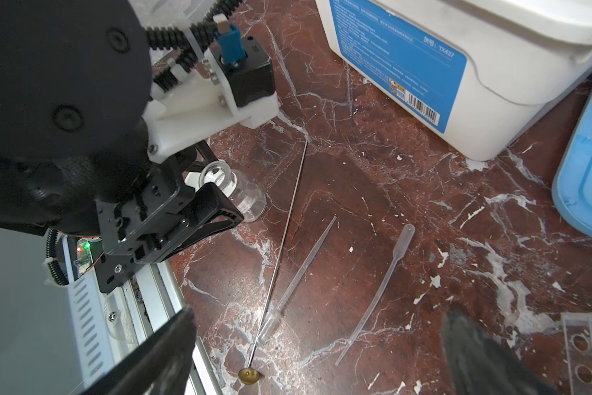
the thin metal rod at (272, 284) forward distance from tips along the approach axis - 5.0 inches
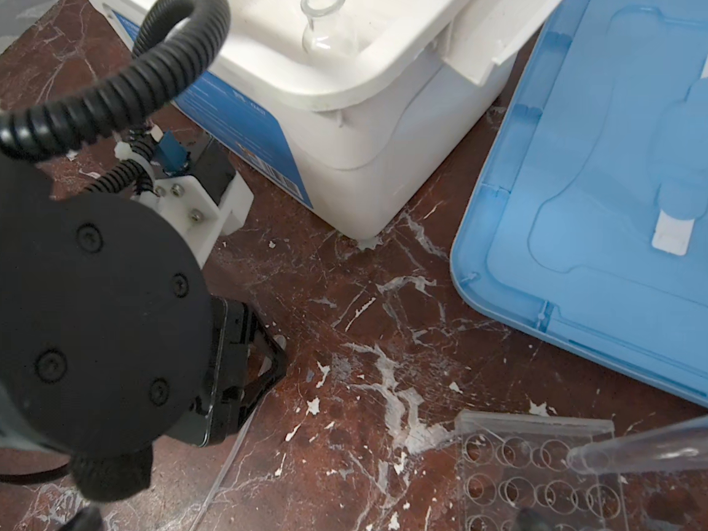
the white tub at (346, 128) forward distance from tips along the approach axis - 5.7 inches
